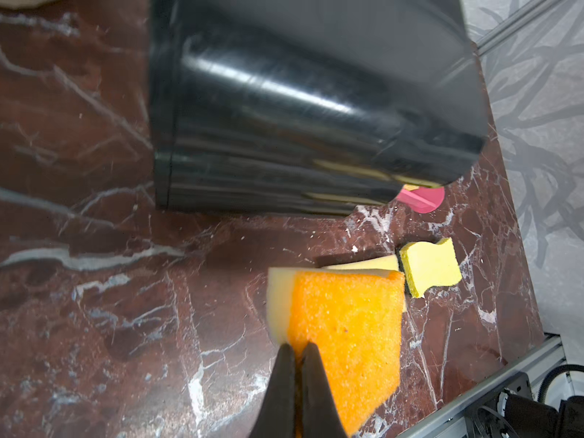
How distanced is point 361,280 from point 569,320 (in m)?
0.77

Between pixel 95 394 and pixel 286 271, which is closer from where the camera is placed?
pixel 286 271

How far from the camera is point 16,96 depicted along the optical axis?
0.20 meters

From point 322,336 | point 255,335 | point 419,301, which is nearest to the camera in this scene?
point 322,336

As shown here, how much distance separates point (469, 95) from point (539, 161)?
0.67m

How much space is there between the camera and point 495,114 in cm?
67.2

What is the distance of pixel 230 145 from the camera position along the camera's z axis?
4.19 inches

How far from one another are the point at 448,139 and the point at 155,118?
0.14 m

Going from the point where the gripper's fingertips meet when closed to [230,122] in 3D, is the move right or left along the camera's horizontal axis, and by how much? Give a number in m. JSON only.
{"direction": "left", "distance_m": 0.026}

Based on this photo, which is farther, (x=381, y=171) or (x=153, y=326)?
(x=153, y=326)

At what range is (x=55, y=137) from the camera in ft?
0.66

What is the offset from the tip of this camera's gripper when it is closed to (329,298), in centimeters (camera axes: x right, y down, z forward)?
(1.3, -1.9, 0.5)

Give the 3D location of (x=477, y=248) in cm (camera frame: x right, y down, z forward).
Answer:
(35.9, 5.4, 46.5)

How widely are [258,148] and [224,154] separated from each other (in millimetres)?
16

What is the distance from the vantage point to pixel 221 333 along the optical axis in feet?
0.76

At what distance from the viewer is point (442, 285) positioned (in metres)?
0.36

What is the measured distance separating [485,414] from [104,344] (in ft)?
1.67

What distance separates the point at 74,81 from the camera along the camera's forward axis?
21.5cm

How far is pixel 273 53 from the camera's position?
0.277 ft

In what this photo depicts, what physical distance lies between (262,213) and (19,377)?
0.686 feet

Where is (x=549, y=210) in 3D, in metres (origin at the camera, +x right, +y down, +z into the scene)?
(0.623, -0.020, 0.574)

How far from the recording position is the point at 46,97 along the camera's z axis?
0.20 meters

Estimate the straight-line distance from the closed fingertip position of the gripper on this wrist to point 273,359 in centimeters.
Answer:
17.6

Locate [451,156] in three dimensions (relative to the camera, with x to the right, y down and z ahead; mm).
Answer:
(97, -36, 146)

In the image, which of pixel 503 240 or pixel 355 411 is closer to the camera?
pixel 355 411

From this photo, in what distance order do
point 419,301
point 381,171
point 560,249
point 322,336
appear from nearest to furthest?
point 322,336, point 381,171, point 419,301, point 560,249

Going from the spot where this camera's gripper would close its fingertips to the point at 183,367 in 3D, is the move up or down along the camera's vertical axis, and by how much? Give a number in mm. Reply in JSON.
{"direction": "down", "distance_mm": 69}
